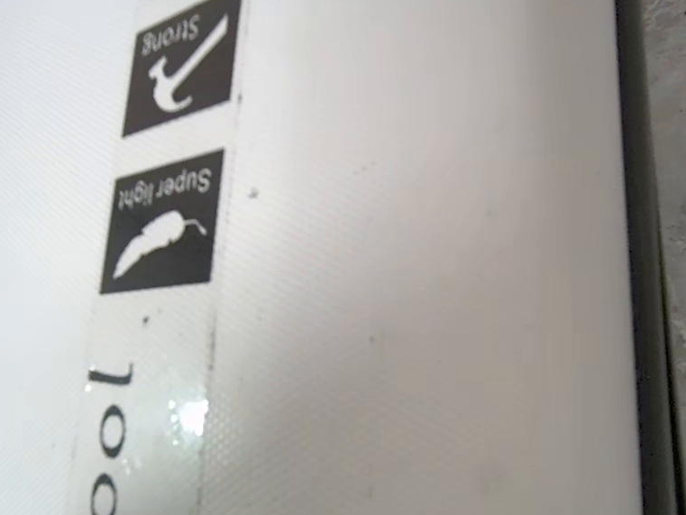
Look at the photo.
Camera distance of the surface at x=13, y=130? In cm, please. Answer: 13.6
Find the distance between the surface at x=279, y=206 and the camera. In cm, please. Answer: 8.9
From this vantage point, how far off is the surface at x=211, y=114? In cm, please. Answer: 10.0
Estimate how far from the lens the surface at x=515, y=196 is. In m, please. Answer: 0.089
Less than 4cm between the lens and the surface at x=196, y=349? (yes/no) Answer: No.
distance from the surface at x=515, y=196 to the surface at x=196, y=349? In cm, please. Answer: 5.1
